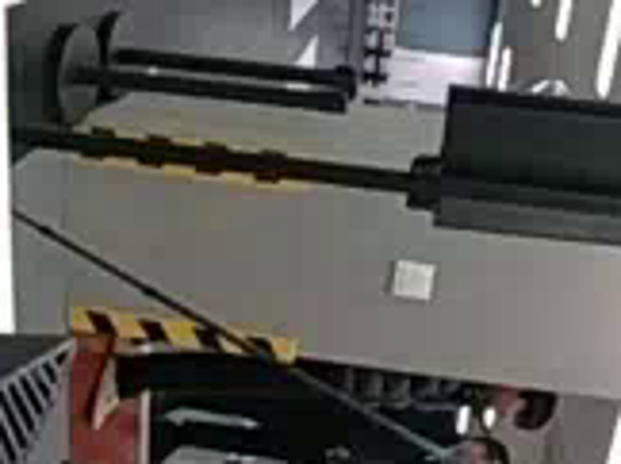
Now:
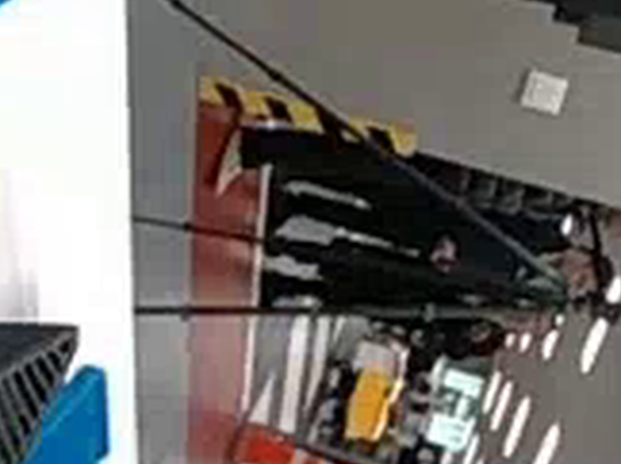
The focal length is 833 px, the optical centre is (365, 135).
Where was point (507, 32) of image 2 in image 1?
[369, 226]
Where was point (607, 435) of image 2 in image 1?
out of view
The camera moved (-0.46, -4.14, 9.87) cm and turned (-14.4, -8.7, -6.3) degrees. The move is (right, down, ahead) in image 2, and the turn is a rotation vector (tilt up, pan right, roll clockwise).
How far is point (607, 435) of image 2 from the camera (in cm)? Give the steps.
In image 1: out of view, so can't triangulate
Depth by eye ≈ 628.7 cm
